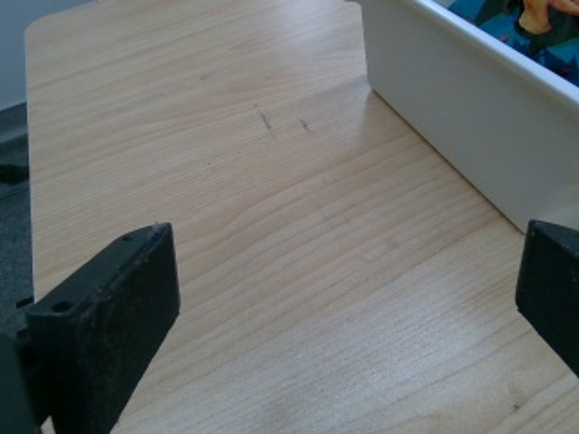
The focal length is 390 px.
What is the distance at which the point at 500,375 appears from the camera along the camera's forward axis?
14.8cm

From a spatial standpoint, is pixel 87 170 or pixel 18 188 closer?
pixel 87 170

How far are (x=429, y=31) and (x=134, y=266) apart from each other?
161 millimetres

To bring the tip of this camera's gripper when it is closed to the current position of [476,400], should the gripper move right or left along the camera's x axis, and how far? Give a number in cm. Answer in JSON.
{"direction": "right", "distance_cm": 5.6}

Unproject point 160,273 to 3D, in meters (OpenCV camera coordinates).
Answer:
(-0.029, 0.013, 0.089)

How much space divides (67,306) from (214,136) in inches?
8.01

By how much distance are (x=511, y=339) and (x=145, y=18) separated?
15.45 inches

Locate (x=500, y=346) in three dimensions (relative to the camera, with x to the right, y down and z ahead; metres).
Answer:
(0.085, 0.052, 0.154)

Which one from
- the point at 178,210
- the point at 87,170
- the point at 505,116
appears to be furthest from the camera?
the point at 87,170

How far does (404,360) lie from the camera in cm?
15.7

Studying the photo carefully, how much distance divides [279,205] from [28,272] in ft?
3.22

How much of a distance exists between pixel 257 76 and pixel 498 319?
226 mm

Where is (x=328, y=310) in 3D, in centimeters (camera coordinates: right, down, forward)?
(1.8, 4.2, 17.5)

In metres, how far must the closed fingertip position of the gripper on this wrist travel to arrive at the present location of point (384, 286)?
0.07

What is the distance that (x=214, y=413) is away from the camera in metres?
0.16

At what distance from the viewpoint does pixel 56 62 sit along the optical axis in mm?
342

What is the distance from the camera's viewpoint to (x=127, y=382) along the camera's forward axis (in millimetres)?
77

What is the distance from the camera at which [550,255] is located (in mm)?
82

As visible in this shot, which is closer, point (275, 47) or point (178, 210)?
point (178, 210)

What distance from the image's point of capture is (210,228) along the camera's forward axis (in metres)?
0.21

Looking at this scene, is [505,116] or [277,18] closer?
[505,116]

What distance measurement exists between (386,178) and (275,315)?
3.82 inches

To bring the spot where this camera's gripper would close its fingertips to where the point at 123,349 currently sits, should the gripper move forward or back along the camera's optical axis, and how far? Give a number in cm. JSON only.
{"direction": "back", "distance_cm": 3.8}

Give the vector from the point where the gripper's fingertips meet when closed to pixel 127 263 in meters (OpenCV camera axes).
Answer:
(-0.046, 0.002, -0.035)

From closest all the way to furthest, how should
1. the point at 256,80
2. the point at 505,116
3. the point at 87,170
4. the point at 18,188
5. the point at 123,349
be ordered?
1. the point at 123,349
2. the point at 505,116
3. the point at 87,170
4. the point at 256,80
5. the point at 18,188

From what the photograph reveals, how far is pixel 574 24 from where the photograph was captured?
0.18 meters

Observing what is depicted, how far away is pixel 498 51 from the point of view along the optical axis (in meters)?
0.14
